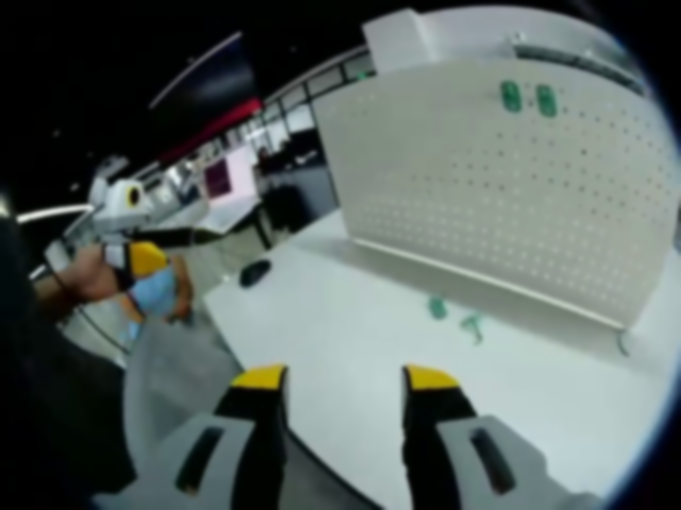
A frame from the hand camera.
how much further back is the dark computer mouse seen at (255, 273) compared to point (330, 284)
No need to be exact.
7 centimeters
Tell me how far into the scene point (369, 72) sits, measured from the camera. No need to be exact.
271 centimeters
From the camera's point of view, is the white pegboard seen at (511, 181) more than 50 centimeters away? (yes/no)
No
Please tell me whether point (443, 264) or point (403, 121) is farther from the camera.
Point (443, 264)
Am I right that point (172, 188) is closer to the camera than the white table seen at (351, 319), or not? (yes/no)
No
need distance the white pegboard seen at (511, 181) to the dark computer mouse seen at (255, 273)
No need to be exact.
56 centimeters
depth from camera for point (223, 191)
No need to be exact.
82 centimeters
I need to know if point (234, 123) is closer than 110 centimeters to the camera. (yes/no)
Yes
